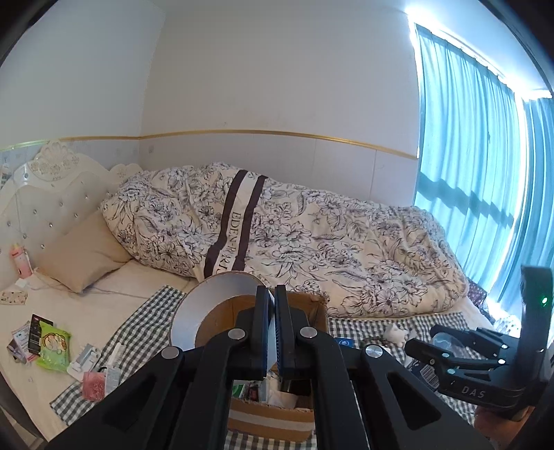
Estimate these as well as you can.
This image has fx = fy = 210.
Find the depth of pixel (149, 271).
72.7 centimetres

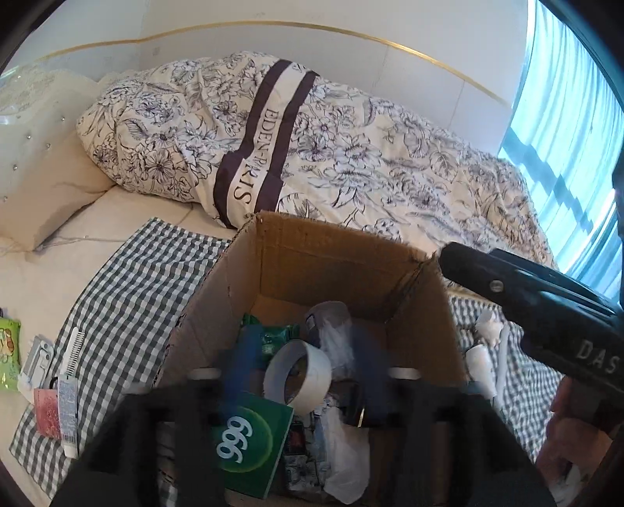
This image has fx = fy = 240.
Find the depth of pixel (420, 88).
77.6 centimetres

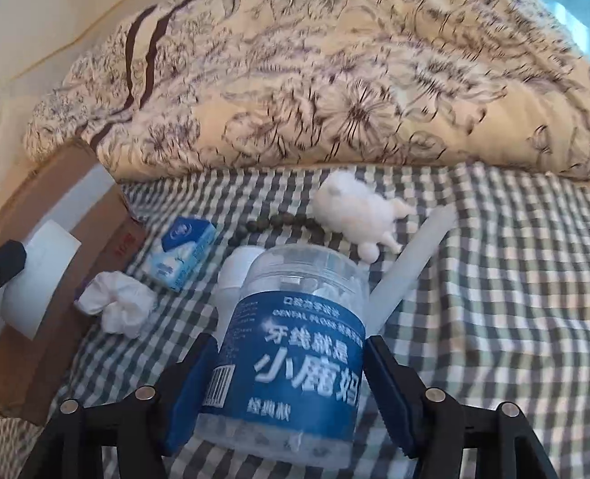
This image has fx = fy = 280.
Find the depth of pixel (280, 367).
8.1 centimetres

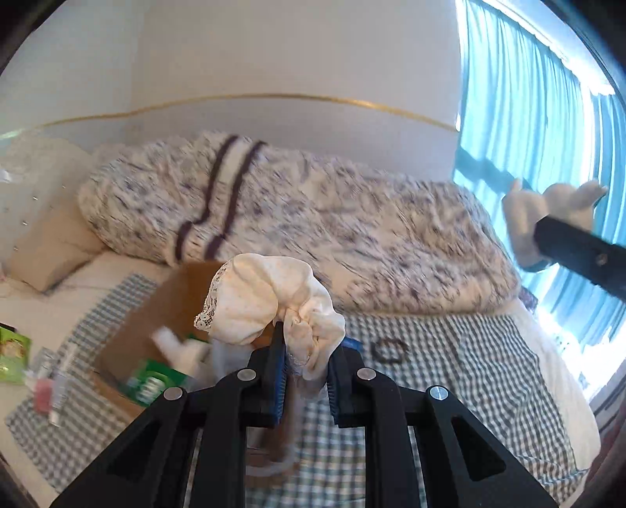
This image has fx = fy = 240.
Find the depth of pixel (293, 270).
11.5 centimetres

